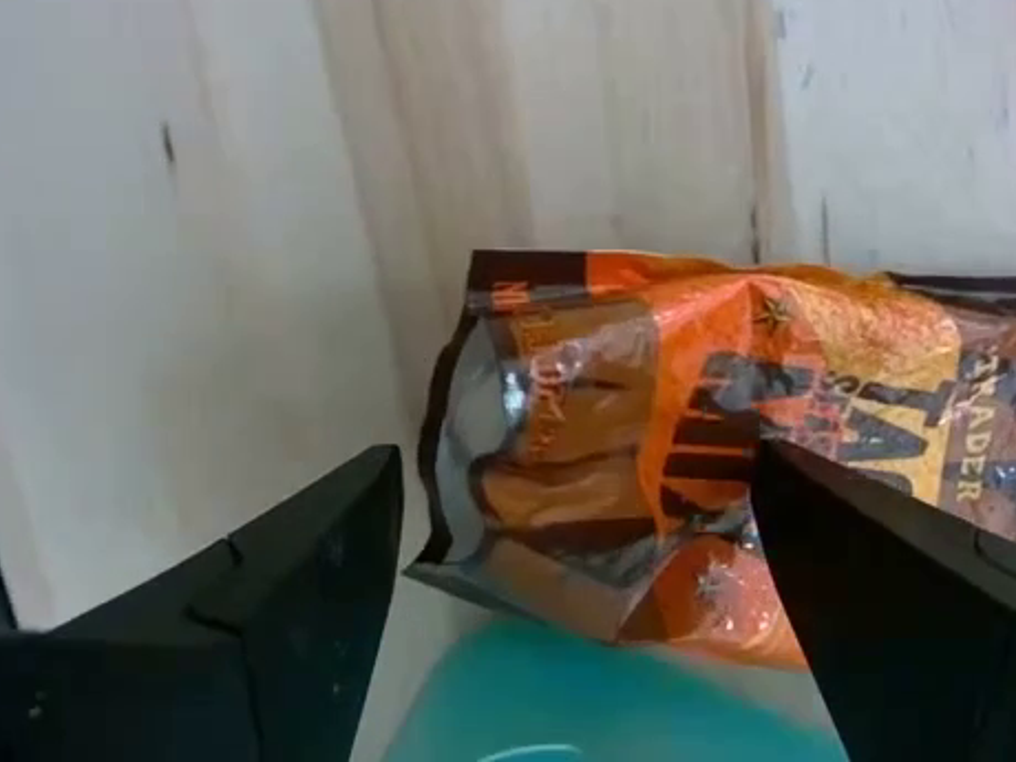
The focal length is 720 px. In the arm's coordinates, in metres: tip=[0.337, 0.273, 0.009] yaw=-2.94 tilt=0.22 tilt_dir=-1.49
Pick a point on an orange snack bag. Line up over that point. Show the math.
Orange snack bag: at (745, 442)
Where the gripper would land: (595, 482)
Gap right in the image ≈ 0.024 m
Gap up in the image ≈ 0.006 m
Image right, in the arm's axes = (cos(yaw), sin(yaw)) = (cos(-2.94), sin(-2.94)) = (-0.980, -0.200)
Image up, in the arm's axes = (-sin(yaw), cos(yaw)) = (0.200, -0.980)
Move = gap right · image right + gap up · image up = 0.024 · (-0.980, -0.200) + 0.006 · (0.200, -0.980) = (-0.022, -0.011) m
Goal = tip + move = (0.337, 0.273) + (-0.022, -0.011) = (0.315, 0.262) m
Distance to move = √((-0.022)² + (-0.011)²) = 0.025 m
Already lined up (within 0.02 m)? 0.025 ≥ 0.02, so no
